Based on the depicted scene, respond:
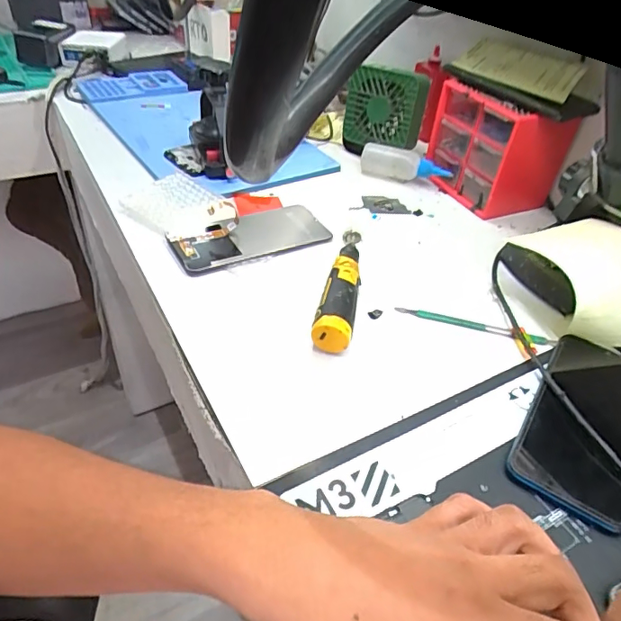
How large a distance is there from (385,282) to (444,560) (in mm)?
282

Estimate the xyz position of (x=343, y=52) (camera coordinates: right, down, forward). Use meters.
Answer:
(0.018, -0.144, 0.280)

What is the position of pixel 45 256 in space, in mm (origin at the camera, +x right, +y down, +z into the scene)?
(-678, -139, 1280)

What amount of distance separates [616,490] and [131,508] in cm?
29.1

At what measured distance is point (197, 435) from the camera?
463mm

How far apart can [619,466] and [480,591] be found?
16.9 centimetres

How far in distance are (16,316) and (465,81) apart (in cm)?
134.5

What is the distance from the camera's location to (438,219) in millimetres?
580

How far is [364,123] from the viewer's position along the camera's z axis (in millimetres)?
662

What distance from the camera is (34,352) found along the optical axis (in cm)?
143.8

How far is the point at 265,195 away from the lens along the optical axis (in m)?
0.596

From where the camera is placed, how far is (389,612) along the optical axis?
204 millimetres

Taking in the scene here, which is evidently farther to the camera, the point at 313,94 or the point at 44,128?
the point at 44,128

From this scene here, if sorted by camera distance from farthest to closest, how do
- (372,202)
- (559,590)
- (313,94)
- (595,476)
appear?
(372,202) → (595,476) → (313,94) → (559,590)

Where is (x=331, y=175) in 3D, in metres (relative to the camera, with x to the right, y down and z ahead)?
(0.027, -0.174, 0.643)

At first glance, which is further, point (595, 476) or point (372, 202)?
point (372, 202)

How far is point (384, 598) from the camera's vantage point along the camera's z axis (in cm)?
20.8

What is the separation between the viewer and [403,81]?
23.82 inches

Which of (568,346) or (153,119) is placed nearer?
(568,346)

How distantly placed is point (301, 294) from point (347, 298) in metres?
0.129

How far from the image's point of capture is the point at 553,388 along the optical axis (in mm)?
371

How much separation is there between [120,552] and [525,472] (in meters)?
0.248

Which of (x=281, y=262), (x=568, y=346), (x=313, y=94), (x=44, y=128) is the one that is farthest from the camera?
(x=44, y=128)
